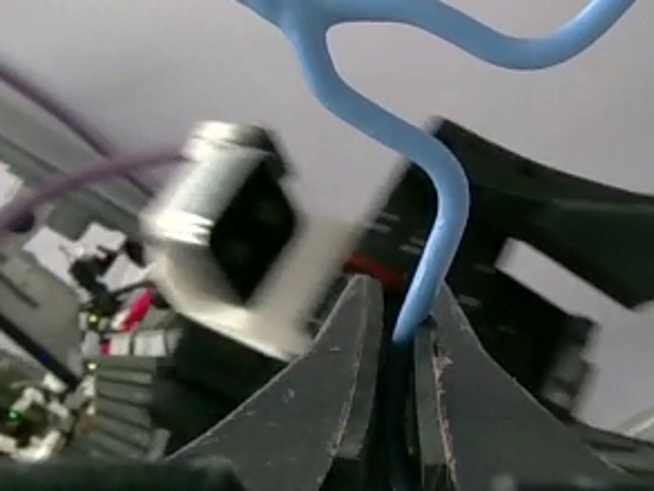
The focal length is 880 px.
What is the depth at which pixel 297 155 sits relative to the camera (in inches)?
27.18

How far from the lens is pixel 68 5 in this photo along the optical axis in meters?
0.635

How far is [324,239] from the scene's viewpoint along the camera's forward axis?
0.308 meters

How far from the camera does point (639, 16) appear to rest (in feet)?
1.802

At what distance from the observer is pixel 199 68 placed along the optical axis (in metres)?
0.652

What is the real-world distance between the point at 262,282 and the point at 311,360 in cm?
19.9

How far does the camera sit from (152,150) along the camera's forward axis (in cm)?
71.7

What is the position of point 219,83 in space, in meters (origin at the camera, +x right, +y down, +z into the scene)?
(-0.079, -0.121, 0.658)

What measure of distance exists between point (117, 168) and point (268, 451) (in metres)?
0.673

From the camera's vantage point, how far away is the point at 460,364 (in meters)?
0.100

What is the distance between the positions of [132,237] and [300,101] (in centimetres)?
19.9

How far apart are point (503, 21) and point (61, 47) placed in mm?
328

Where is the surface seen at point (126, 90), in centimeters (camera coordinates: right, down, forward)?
(-15.2, -11.9, 67.9)

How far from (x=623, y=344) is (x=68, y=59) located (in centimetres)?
52.2

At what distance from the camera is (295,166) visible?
0.700 meters

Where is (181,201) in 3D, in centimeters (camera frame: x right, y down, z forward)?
(-4.4, -1.4, 27.7)

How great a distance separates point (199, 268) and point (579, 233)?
0.123m

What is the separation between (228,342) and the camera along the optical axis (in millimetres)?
338
